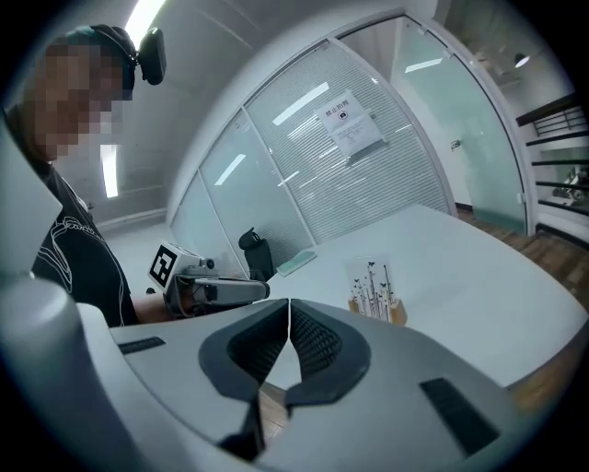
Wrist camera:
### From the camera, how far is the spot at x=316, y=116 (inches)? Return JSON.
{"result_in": 35.6}

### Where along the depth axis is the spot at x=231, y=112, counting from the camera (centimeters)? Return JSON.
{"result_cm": 121.4}

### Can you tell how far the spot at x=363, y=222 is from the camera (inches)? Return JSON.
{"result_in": 38.8}

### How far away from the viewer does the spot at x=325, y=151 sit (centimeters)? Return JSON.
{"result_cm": 96.5}

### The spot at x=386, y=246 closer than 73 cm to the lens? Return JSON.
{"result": true}

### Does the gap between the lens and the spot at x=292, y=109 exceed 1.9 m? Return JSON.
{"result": false}

